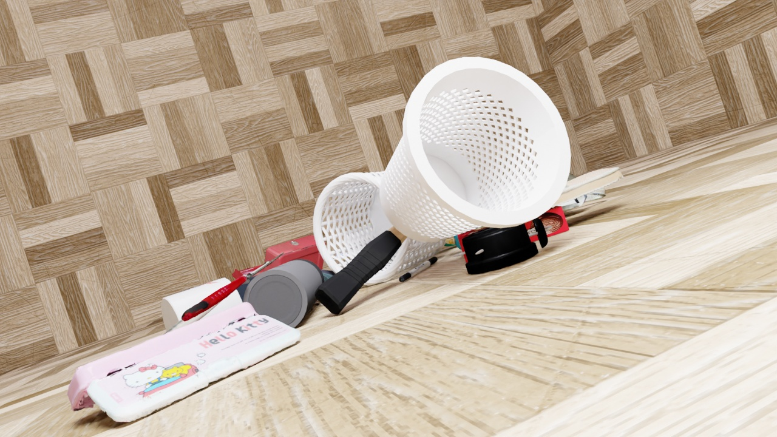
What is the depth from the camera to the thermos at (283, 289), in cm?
83.2
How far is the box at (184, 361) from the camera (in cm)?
57.5
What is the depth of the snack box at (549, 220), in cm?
86.0
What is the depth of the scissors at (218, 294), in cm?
70.2
